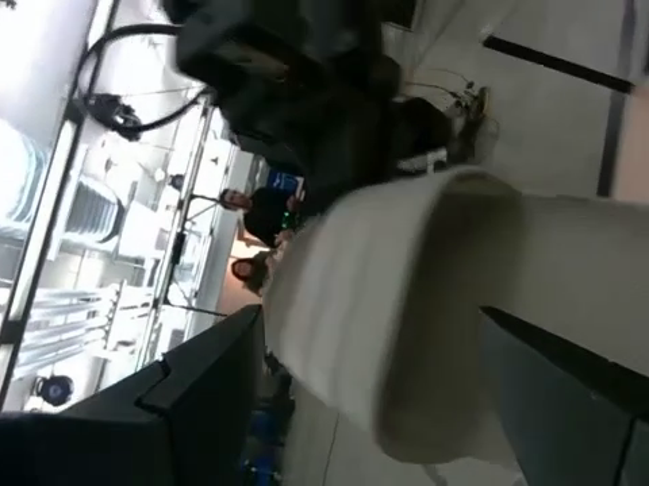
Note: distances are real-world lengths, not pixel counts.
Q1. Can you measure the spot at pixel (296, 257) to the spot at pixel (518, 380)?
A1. 6 inches

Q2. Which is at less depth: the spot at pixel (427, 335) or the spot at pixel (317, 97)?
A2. The spot at pixel (427, 335)

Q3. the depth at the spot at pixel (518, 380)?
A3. 3 inches

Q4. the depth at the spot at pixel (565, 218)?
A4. 6 inches

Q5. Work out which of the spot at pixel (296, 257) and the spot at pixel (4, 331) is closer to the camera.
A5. The spot at pixel (296, 257)

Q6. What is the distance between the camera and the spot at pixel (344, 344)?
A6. 6 inches

